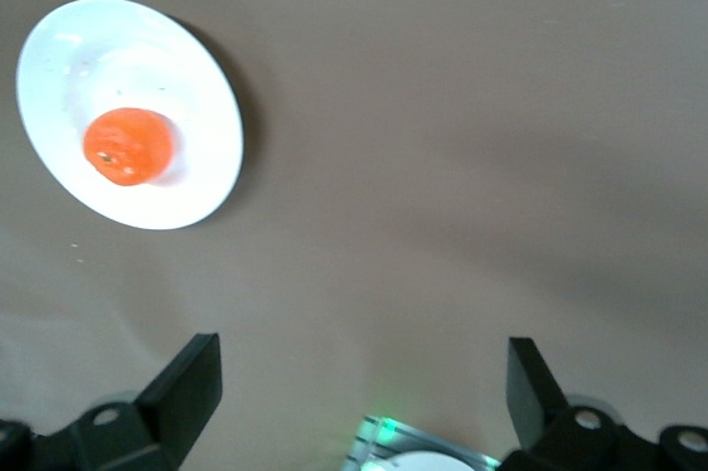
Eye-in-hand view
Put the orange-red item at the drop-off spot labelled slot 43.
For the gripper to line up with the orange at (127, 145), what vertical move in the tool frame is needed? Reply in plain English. That's 5.0 centimetres up, gripper frame.
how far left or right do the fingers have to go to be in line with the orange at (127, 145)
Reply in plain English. About 23.5 centimetres left, I think.
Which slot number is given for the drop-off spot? The drop-off spot is slot 43.
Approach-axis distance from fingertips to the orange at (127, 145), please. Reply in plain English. 28.8 centimetres more.
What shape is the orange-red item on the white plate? It is round and slightly flattened.
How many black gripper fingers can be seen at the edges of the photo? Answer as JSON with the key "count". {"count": 2}
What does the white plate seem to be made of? Glossy ceramic or plastic
